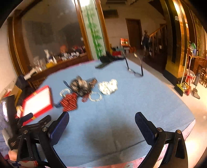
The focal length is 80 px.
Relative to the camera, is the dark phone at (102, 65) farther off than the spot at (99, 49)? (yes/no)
No.
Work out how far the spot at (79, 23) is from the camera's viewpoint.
67.3cm.
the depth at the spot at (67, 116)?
10.0cm.
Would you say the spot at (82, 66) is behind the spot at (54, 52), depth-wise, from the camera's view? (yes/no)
No.
